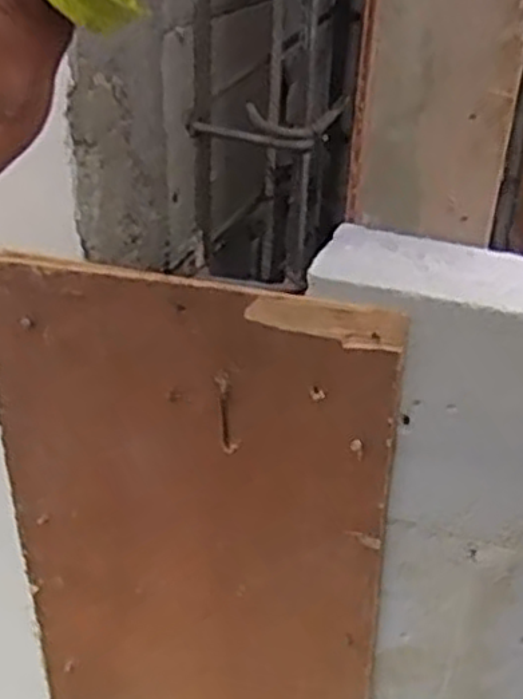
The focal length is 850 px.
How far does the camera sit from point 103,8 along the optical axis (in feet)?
1.214

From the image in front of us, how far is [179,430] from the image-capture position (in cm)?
67.5

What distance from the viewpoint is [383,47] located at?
590 mm

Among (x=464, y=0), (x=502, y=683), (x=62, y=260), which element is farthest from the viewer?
(x=502, y=683)

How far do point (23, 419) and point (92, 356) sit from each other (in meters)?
0.101

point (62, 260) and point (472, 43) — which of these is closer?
point (472, 43)

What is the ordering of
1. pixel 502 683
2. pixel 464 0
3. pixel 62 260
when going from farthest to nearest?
pixel 502 683
pixel 62 260
pixel 464 0

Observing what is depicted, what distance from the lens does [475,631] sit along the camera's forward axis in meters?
0.693

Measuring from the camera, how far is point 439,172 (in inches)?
24.36

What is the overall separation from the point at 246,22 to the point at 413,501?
1.497ft

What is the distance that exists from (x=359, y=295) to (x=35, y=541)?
402 millimetres

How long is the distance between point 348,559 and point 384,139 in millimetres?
330

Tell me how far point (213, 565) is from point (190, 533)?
0.037 m

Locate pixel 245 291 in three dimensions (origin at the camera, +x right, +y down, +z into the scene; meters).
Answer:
(-0.010, -0.039, 0.599)

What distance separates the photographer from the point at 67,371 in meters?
0.685

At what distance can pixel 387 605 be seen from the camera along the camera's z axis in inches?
27.88

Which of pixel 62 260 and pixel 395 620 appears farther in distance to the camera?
pixel 395 620

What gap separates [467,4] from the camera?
561mm

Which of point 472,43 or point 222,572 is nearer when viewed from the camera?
point 472,43

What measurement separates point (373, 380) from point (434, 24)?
241 mm

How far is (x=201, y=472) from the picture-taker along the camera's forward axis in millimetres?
685

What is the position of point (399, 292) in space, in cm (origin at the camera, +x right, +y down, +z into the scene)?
(9.3, -3.8, 56.9)

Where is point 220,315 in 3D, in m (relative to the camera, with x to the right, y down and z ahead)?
(-0.028, -0.023, 0.615)
